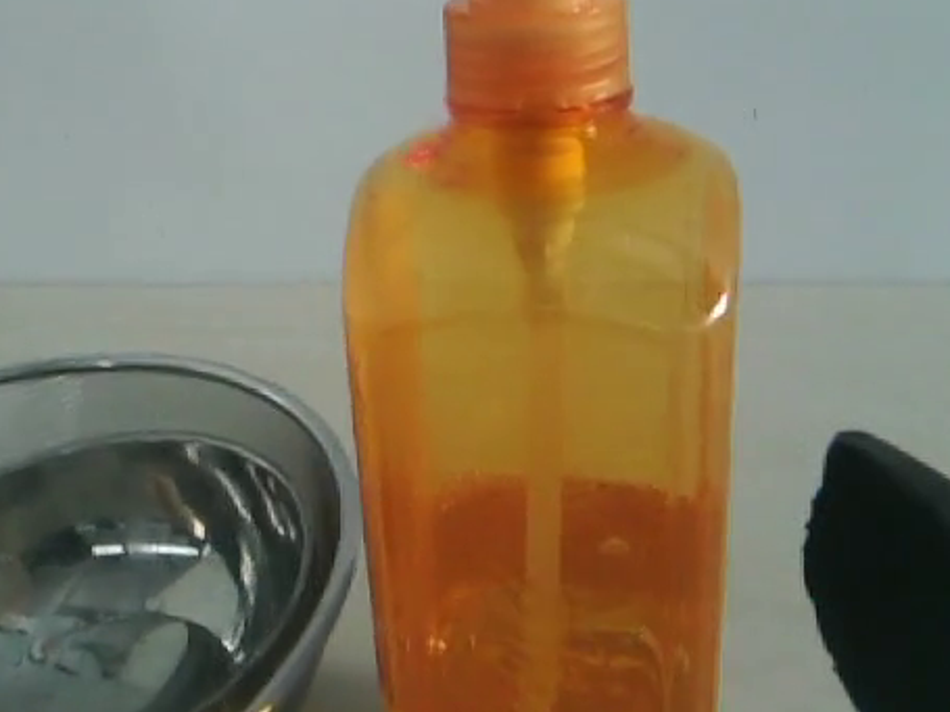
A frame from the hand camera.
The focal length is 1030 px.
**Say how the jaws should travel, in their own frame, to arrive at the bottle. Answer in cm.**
right by 2.6, up by 0.1, forward by 7.2

